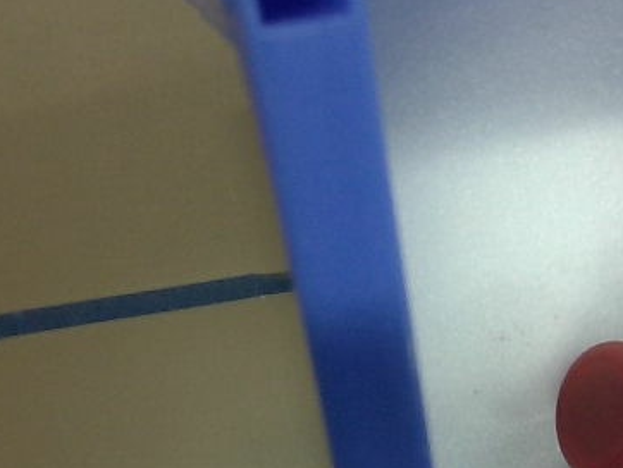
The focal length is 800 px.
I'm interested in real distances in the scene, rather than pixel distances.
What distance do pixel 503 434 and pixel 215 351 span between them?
0.460ft

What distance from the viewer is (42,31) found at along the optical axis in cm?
28.9

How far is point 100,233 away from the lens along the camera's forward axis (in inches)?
12.18

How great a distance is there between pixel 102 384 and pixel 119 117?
0.108 metres

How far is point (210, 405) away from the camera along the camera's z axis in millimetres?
330

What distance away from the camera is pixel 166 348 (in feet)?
1.059

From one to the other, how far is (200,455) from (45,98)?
0.155 metres

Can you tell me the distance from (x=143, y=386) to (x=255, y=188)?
94mm

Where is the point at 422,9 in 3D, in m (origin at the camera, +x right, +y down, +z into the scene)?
(0.026, -0.052, 0.186)

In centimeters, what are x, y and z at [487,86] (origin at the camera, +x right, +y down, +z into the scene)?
(4.3, -3.6, 19.4)

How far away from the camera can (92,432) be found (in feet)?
1.082

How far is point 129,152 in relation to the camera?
0.302 metres

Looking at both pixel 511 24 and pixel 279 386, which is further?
pixel 279 386

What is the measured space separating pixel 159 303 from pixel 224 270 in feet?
0.095

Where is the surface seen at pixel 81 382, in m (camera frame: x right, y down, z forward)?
(-0.093, 0.060, 0.324)

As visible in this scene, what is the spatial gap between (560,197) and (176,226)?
15.8 cm

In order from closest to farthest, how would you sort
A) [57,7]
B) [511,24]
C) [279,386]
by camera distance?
1. [511,24]
2. [57,7]
3. [279,386]

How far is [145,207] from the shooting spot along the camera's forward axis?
30.8 cm

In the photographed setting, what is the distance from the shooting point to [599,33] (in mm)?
193

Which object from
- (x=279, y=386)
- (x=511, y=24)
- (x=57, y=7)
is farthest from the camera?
(x=279, y=386)

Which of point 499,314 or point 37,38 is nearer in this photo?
point 499,314

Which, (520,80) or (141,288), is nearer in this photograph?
(520,80)

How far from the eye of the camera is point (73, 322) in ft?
1.041
